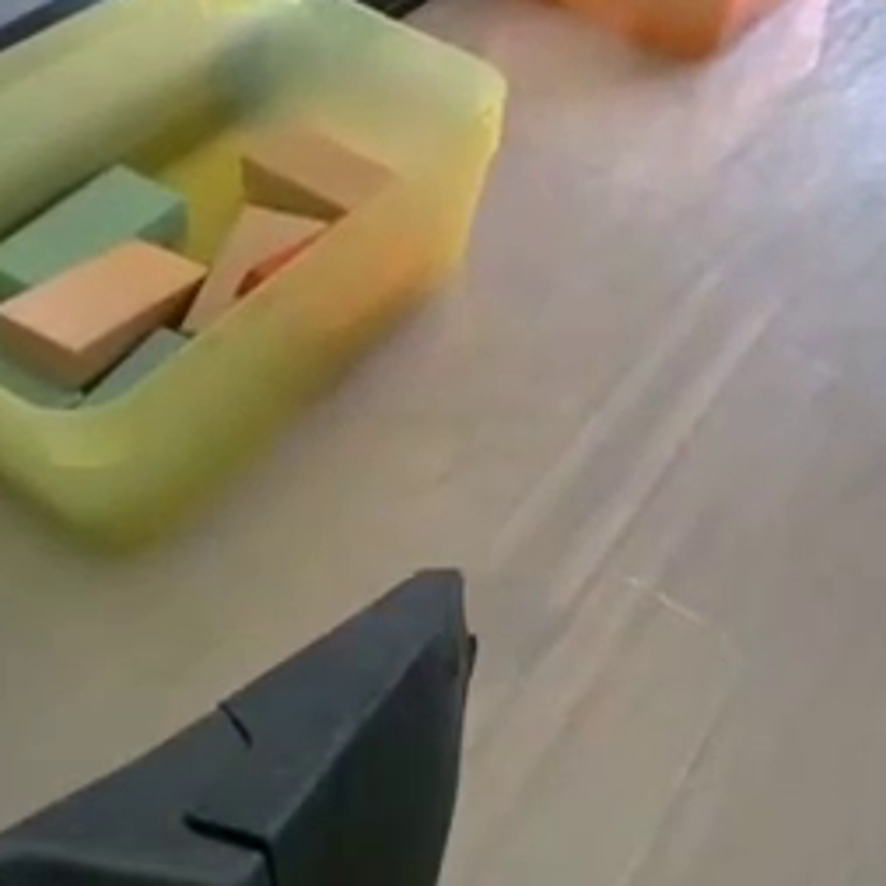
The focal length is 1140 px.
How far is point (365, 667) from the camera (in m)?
0.08
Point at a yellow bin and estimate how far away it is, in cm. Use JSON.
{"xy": [222, 43], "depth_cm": 40.0}
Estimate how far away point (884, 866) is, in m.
0.28
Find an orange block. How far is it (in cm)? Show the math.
Position in the image: (75, 320)
Edge pixels: (16, 359), (191, 263)
Size in the image = √((191 - 16)² + (359 - 263)²) = 200 px
Physical size ≈ 6.1 cm
Distance = focal length · physical size / size in the image = 1140 · 6.1 / 200 = 34.8 cm
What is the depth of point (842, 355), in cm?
39.4
